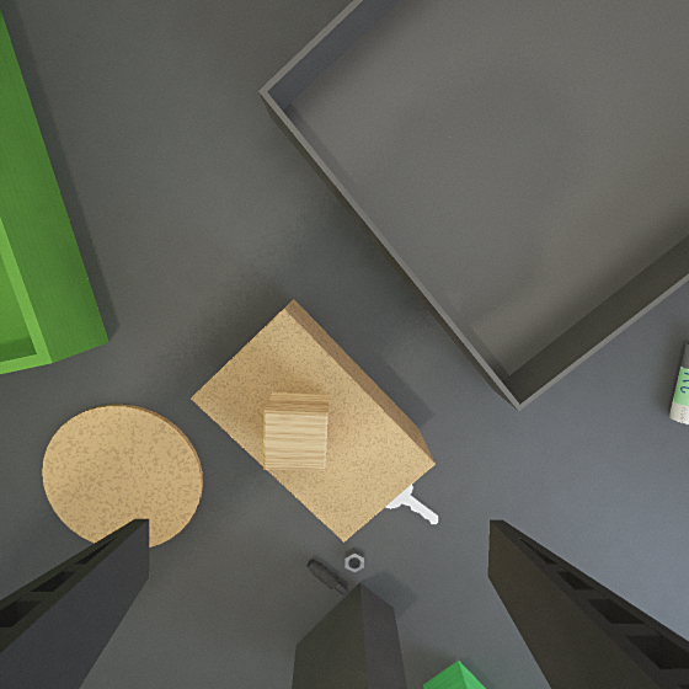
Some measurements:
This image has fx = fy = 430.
the nut @ x=357, y=564 relative to gripper - 2 cm to the right, 11 cm down and 19 cm forward
end effector to the box @ x=354, y=421 axial - 12 cm
jaw alignment to the tray @ x=507, y=164 - 11 cm to the right and 15 cm up
fingertip-nearest of the box @ x=352, y=647, the block @ x=295, y=432 - the block
